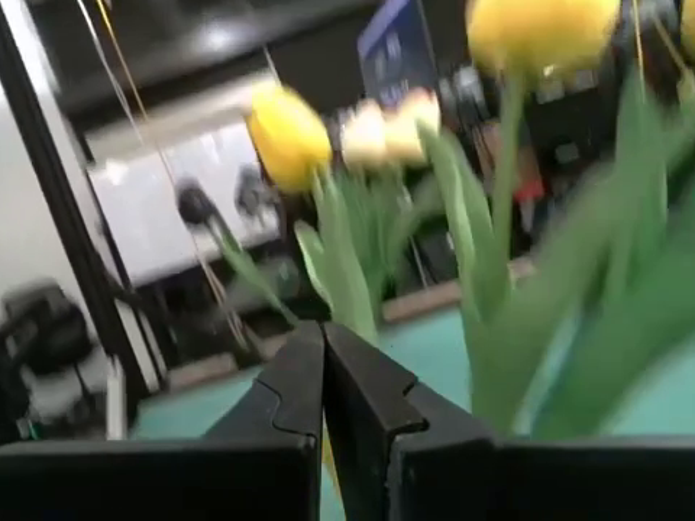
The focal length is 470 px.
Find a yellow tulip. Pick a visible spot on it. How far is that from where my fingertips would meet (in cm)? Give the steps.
Where the fingertips would meet: at (329, 339), depth: about 10.9 cm
Yellow tulip: at (290, 135), depth: about 20.5 cm
Forward = object depth - fingertip depth = 20.5 - 10.9 = 9.6 cm
Right of the fingertips: about -0.8 cm
Down from the fingertips: about -7.3 cm
Total distance = sqrt(forward^2 + right^2 + down^2) = sqrt(9.6^2 + (-0.8)^2 + (-7.3)^2) = 12.1 cm
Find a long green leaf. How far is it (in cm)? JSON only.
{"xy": [630, 335], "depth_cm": 11.3}
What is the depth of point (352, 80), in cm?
375.8
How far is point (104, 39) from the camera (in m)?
3.673
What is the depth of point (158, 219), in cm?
400.2
